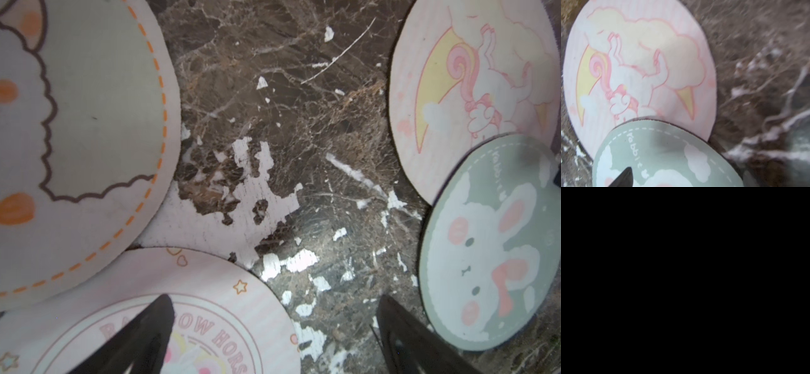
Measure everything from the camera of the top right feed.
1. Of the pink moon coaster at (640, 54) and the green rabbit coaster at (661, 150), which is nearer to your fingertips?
The green rabbit coaster sits closer.
